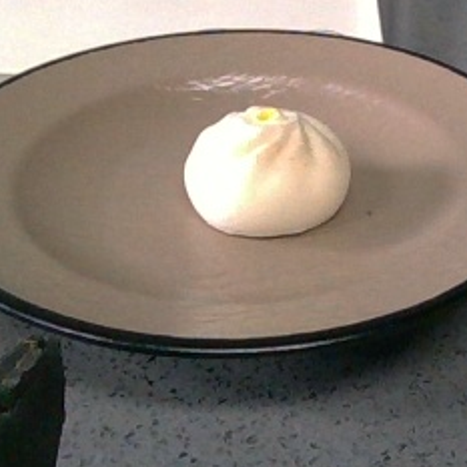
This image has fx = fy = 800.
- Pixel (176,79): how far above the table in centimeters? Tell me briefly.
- Its height is 3.8 cm.
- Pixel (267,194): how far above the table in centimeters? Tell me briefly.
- It's 4.3 cm up.
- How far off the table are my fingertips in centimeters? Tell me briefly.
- The tips are 11.3 cm up.
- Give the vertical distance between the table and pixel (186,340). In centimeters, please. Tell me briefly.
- It's 4.7 cm up.
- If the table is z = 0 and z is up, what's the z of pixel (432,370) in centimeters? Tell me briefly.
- Its height is 0.0 cm.
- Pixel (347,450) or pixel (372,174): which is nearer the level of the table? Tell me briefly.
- It's pixel (347,450).
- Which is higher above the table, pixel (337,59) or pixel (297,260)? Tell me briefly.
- Pixel (337,59) is higher.
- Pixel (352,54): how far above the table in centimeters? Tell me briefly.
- Its height is 4.7 cm.
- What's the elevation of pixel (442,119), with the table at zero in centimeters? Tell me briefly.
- It's 4.0 cm up.
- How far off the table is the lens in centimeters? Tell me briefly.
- It's 18.4 cm up.
